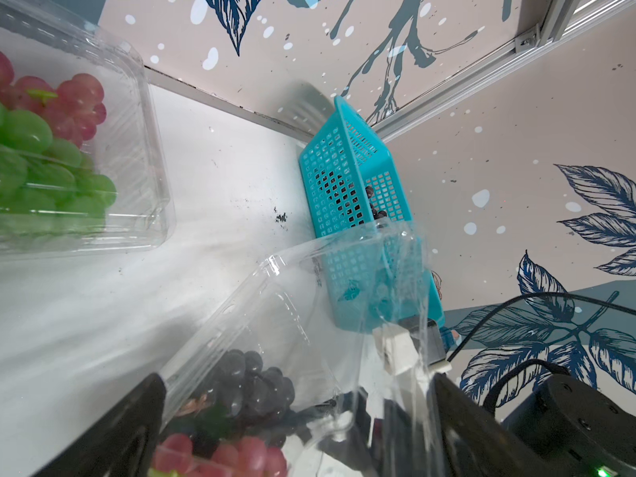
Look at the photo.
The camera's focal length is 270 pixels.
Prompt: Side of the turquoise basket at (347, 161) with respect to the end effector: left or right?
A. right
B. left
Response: A

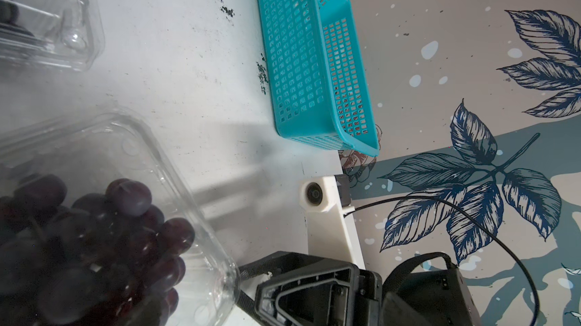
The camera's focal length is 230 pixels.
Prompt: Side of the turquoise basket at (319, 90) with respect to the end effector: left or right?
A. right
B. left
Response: A

